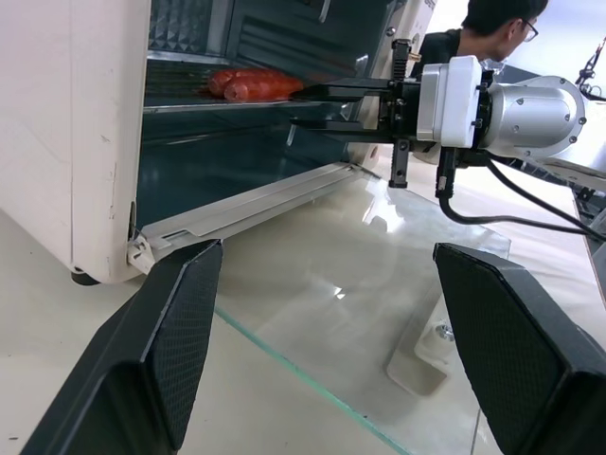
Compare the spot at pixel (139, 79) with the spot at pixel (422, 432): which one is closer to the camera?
the spot at pixel (139, 79)
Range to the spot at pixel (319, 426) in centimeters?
around 16.6 cm
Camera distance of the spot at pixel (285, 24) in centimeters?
around 40.2 cm
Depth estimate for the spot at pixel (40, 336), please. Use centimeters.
around 16.6 cm
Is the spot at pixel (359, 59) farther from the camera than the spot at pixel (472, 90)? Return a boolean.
true
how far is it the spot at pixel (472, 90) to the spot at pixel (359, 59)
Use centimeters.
around 13.8 cm
